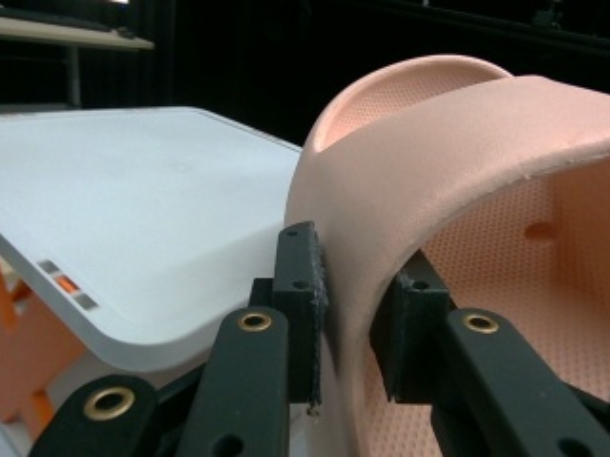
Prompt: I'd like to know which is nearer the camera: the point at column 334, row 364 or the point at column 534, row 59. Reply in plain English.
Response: The point at column 334, row 364, it seems.

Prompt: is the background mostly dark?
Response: yes, it's mostly black

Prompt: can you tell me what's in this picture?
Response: a black robot gripper is holding the edge of a peach-pink plastic object with a curved rim, next to a white flat surface with rounded corners.

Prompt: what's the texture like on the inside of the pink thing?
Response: small raised dots

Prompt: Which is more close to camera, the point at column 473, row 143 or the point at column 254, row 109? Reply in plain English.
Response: Going with the point at column 473, row 143.

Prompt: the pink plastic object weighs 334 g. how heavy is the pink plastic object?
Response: 334 g

